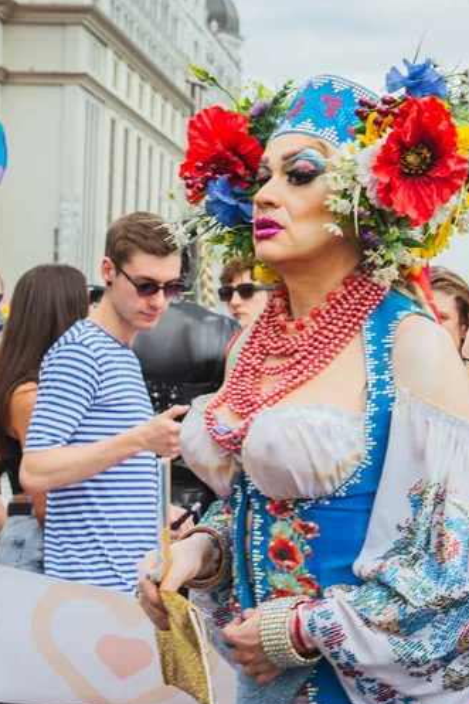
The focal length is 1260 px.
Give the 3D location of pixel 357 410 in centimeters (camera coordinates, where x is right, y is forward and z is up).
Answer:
(22, 231, -11)

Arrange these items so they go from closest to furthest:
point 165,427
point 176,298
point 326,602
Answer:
point 326,602
point 165,427
point 176,298

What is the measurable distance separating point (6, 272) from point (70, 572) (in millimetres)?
56348

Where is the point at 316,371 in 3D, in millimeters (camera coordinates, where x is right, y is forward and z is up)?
(156, 2392, -38)

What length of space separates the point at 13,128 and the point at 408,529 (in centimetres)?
5872

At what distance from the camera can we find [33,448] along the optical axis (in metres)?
3.67

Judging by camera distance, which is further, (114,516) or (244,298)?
(244,298)

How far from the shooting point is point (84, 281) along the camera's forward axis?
4.64 metres

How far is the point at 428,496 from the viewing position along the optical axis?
7.24 ft

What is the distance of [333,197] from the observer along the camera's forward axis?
2375mm

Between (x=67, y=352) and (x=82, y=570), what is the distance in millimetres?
645

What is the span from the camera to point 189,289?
412 cm

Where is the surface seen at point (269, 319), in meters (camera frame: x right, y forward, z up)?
(0.07, 2.63, 0.07)

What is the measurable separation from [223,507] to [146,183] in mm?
70799

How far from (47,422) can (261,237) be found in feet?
4.62

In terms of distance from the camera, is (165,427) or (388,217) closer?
(388,217)

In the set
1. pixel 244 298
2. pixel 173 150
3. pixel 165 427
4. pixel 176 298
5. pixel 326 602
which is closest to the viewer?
pixel 326 602

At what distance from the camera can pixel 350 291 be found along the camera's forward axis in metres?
2.46

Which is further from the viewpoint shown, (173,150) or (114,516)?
(173,150)

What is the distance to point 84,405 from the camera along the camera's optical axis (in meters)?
3.71

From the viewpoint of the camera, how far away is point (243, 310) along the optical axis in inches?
287

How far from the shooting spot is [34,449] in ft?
12.0

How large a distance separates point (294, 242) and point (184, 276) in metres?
1.79
